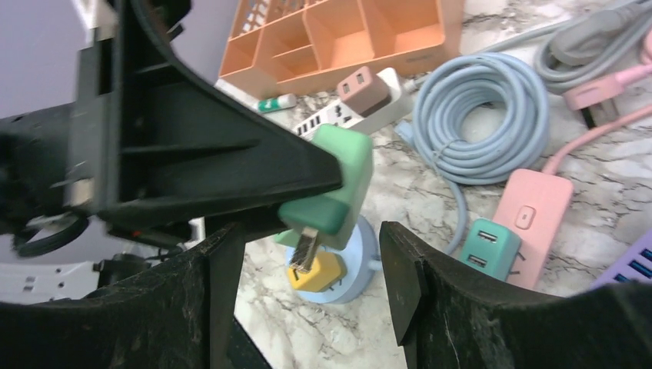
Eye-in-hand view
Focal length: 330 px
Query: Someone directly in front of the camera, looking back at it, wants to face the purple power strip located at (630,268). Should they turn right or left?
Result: left
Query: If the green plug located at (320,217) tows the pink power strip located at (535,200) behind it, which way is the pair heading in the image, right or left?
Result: left
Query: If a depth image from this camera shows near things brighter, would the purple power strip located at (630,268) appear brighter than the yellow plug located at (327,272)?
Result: yes
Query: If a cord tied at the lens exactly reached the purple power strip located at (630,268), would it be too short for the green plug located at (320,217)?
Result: no
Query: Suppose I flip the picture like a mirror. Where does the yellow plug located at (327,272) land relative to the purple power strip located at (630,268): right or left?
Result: right
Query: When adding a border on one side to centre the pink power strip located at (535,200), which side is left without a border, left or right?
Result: left
